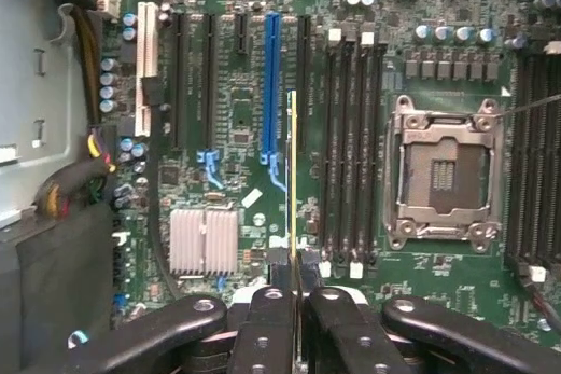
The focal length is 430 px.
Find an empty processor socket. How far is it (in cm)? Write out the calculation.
Location: (442, 177)
Endpoints: (440, 238), (445, 112)
Span in the image = sqrt((445 - 440)^2 + (238 - 112)^2) = 126 px
True span ≈ 8.3 cm
Distance from the camera = focal length * true span / span in the image = 430 * 8.3 / 126 = 28.3 cm
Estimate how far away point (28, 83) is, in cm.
21.9
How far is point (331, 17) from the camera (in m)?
0.279
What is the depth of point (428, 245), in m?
0.284
